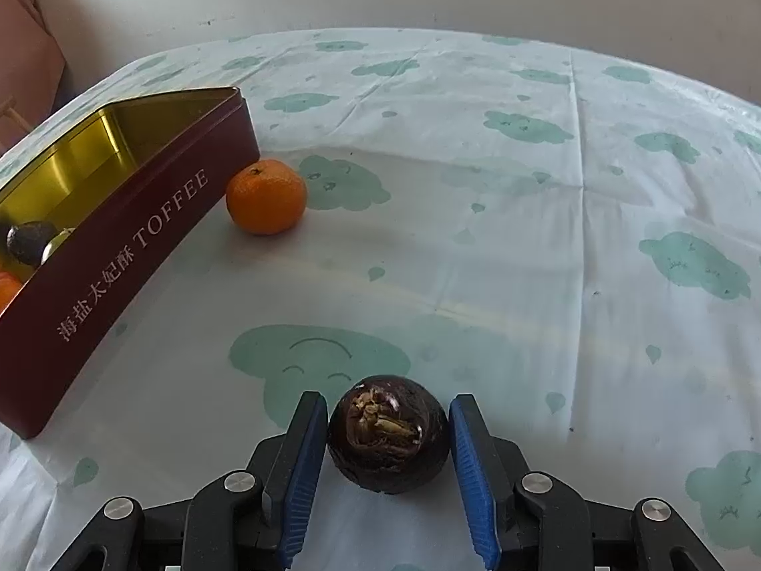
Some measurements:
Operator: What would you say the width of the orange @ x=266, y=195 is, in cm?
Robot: About 3.9cm
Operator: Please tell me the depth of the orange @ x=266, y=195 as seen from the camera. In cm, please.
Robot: About 18.3cm
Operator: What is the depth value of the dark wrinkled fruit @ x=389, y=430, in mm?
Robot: About 107mm
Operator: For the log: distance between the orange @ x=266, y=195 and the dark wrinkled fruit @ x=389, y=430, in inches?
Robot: About 5.0in
